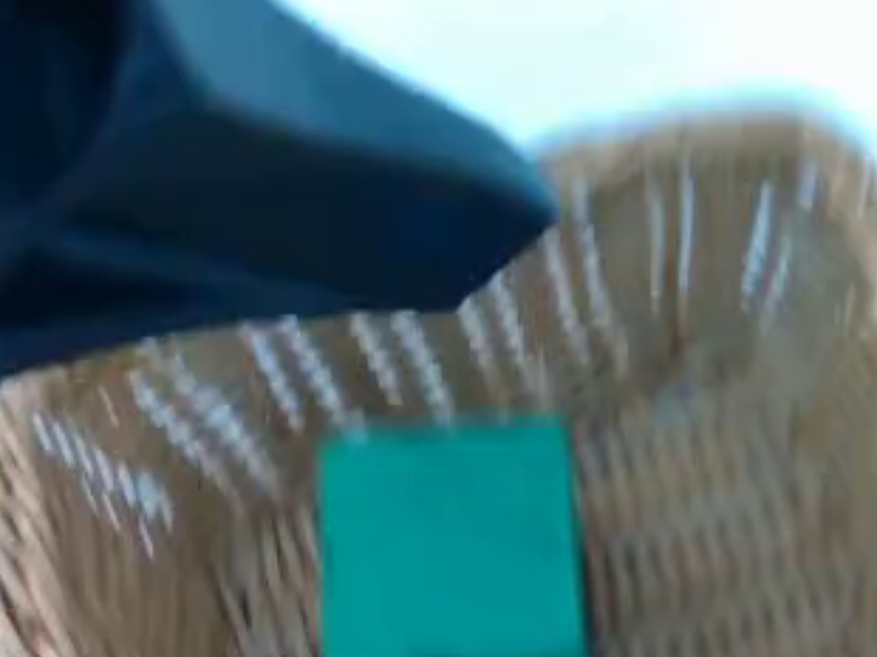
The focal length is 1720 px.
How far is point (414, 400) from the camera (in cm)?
38.7
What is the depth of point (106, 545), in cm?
35.0
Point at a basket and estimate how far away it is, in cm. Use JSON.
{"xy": [850, 627], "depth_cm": 37.9}
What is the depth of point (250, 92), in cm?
13.9
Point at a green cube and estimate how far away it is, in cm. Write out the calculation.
Pixel: (454, 641)
Edges: (320, 597), (580, 575)
Size in pixels = √((580 − 320)² + (597 − 575)²) = 261 px
Physical size ≈ 4.9 cm
Depth = focal length × physical size / size in pixels = 1720 × 4.9 / 261 = 32.3 cm
